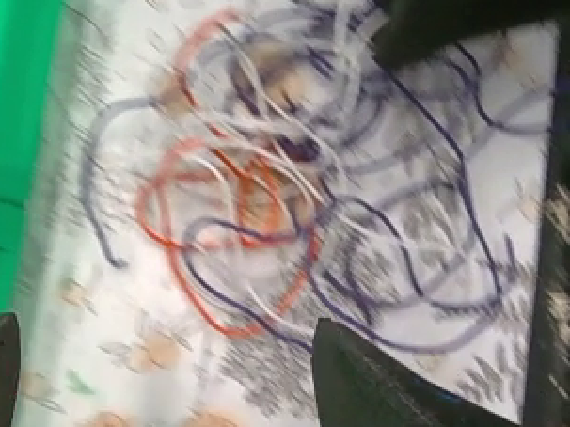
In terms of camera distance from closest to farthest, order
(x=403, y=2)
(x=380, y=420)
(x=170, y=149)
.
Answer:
1. (x=380, y=420)
2. (x=403, y=2)
3. (x=170, y=149)

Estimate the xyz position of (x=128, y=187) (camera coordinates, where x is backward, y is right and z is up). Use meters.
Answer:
(-0.291, -0.063, 0.011)

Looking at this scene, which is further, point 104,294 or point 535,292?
point 535,292

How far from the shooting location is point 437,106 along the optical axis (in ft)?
1.02

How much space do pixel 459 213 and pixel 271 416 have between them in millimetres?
109

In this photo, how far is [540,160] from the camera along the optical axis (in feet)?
1.03

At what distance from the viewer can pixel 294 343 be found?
0.29m

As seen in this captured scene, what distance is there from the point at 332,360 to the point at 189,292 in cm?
16.2

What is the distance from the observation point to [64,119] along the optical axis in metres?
0.29

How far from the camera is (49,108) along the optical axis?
293 millimetres

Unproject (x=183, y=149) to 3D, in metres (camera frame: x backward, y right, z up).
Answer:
(-0.297, -0.041, 0.026)

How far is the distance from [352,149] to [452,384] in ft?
0.33

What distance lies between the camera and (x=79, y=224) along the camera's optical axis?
11.27 inches

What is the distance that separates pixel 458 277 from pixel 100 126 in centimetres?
15.4

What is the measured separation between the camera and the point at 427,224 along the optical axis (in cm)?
30.3

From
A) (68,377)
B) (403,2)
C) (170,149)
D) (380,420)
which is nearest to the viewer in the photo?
(380,420)

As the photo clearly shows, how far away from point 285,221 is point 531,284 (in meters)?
0.10

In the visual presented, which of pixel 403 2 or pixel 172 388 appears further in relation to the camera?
pixel 172 388

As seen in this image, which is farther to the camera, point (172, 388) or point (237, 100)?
point (237, 100)

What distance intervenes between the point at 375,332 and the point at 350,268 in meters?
0.03

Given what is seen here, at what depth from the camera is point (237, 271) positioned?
11.45 inches

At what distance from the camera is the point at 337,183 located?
30.2cm

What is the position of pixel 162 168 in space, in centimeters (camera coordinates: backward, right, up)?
(-29.4, -4.9, 1.8)
